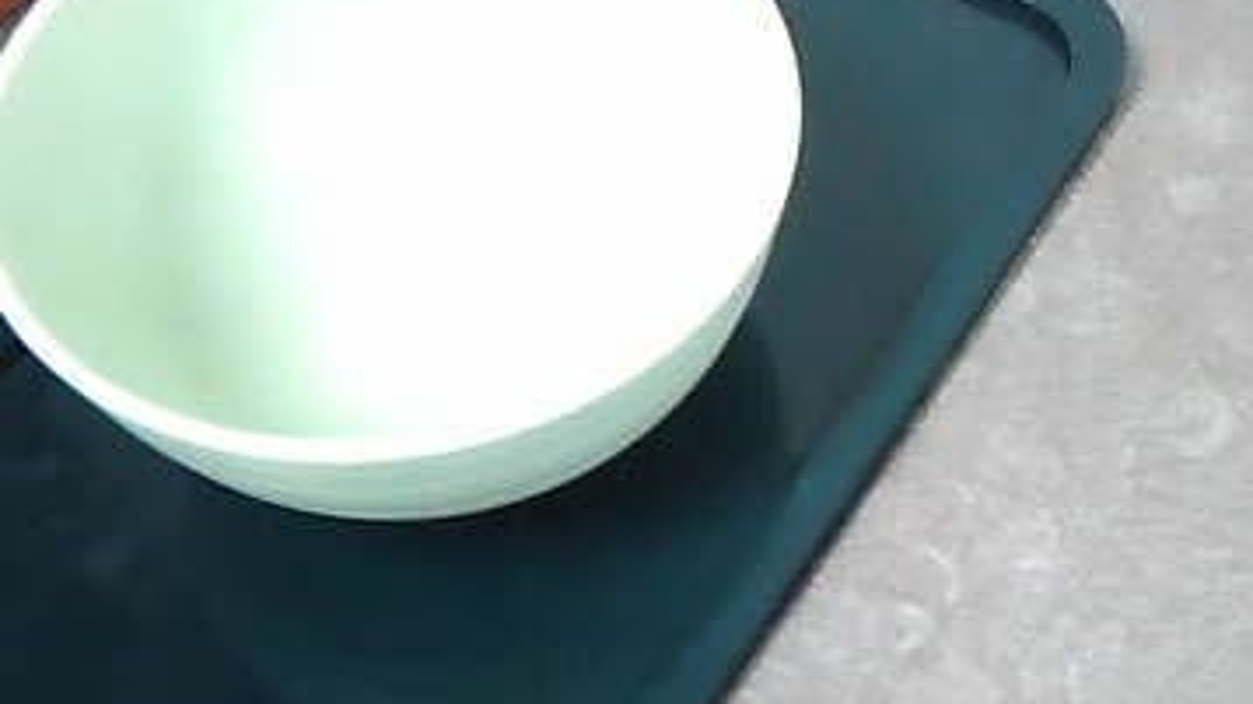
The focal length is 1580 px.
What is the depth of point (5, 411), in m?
0.302
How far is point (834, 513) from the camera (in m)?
0.288
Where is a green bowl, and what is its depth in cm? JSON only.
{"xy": [383, 169], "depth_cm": 31.4}
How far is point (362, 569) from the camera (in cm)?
28.6
